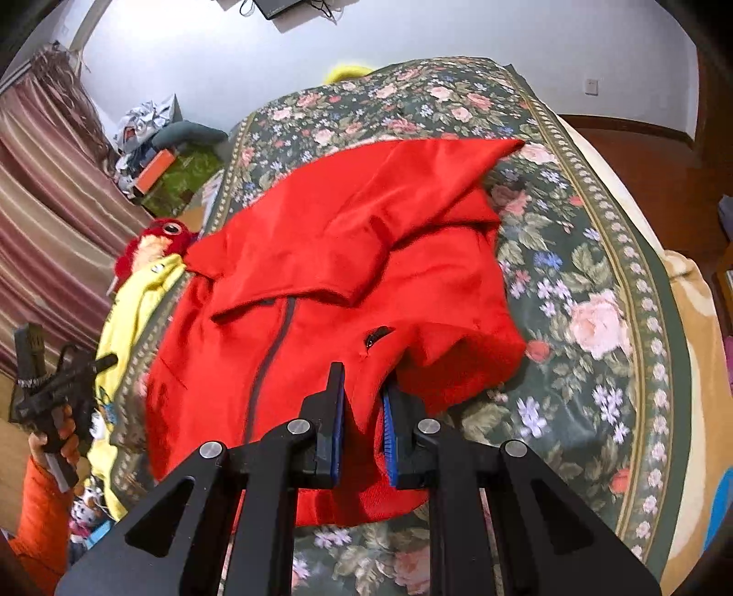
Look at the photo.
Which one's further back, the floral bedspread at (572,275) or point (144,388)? point (144,388)
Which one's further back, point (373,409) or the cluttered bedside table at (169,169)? the cluttered bedside table at (169,169)
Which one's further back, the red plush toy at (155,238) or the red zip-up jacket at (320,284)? the red plush toy
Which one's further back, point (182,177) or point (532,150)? point (182,177)
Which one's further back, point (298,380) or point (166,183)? point (166,183)
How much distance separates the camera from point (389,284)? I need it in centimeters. 23.4 centimeters
